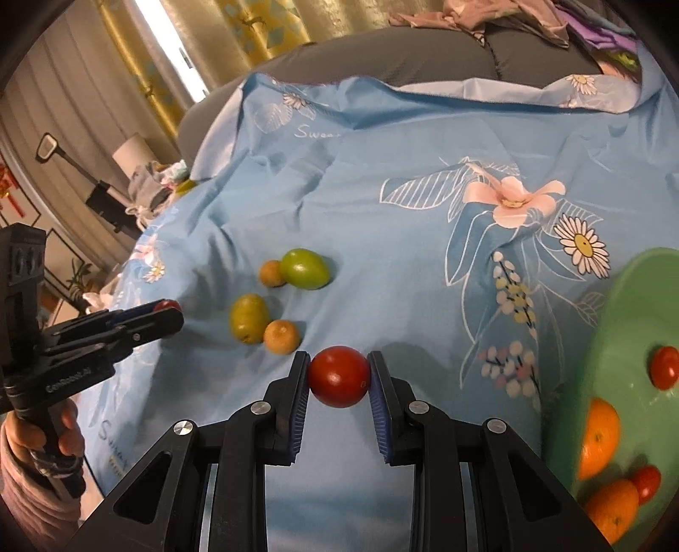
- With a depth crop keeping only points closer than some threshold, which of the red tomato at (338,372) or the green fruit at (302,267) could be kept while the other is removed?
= the red tomato
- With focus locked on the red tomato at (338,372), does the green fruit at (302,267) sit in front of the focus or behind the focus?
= behind the focus
